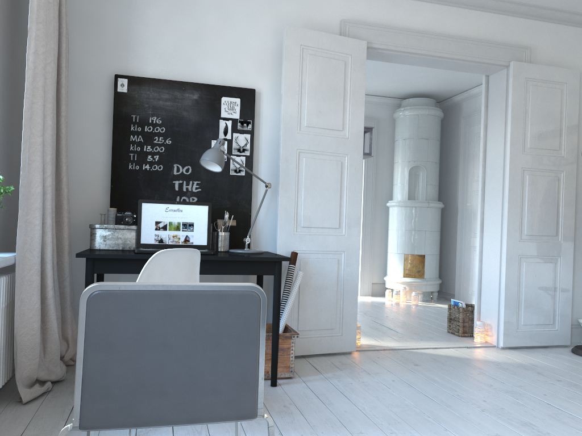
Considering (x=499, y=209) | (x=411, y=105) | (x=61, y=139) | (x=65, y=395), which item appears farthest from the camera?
(x=411, y=105)

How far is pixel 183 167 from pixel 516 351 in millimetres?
2978

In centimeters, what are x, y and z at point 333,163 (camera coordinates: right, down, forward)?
(31, -47, 367)

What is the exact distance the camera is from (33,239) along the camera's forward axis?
2.54 m

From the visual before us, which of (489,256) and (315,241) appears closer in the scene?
(315,241)

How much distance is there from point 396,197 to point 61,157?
480 centimetres

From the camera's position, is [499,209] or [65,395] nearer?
[65,395]

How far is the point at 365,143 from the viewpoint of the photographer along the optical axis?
532 centimetres

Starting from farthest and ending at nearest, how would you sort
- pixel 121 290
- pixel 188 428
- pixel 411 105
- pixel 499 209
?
pixel 411 105, pixel 499 209, pixel 188 428, pixel 121 290

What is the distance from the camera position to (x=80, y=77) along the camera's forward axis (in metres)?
3.34

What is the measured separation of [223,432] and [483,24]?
12.1 feet

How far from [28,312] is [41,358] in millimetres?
327

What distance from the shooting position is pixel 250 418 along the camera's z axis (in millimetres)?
1296

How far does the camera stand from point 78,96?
3334mm

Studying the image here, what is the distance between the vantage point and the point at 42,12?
2547 mm

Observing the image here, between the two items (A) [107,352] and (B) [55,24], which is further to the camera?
(B) [55,24]

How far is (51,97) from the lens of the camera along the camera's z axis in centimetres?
265

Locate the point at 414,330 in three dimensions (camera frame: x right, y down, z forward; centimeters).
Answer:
(116, 97, 477)

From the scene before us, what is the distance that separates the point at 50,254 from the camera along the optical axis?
8.70ft

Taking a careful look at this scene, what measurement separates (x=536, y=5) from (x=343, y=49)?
1.75 meters

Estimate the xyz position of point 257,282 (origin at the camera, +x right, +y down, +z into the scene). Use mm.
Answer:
(-231, 378, 3445)

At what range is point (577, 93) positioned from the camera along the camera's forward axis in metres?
4.25

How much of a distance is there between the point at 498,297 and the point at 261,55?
8.90 feet
